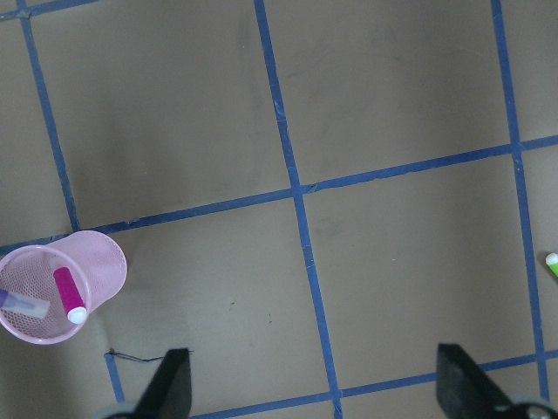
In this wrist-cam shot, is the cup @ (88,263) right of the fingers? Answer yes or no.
No.
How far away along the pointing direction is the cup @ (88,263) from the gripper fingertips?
21.1 cm.
